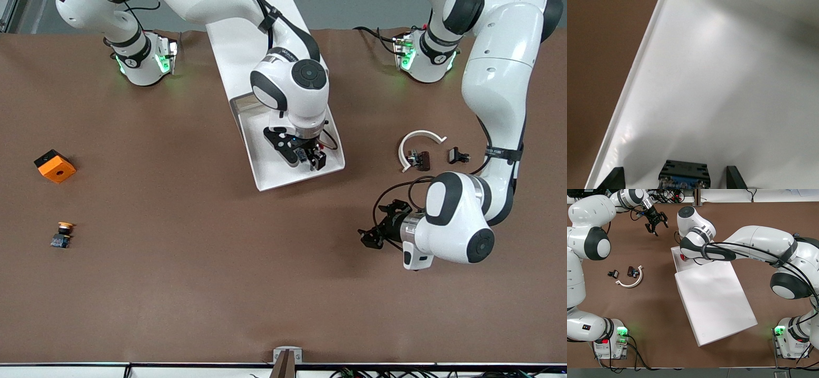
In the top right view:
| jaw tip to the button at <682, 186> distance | 3.6 centimetres. |
